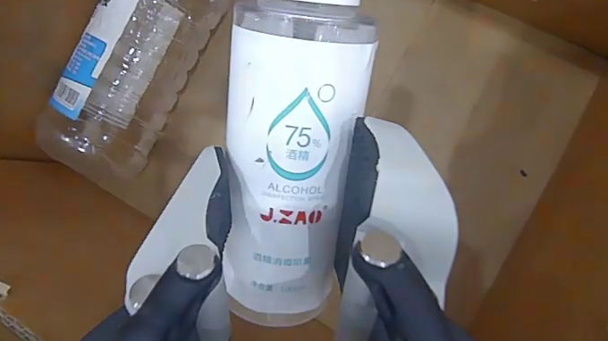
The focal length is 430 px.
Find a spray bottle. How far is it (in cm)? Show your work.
Position in the image: (302, 56)
Endpoints: (232, 48), (373, 58)
Size in pixels = sqrt((373 - 232)^2 + (58 - 48)^2) = 141 px
Physical size ≈ 3.7 cm
Depth = focal length * physical size / size in pixels = 430 * 3.7 / 141 = 11.3 cm
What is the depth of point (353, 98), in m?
0.115
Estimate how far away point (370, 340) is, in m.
0.084
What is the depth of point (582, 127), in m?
0.243
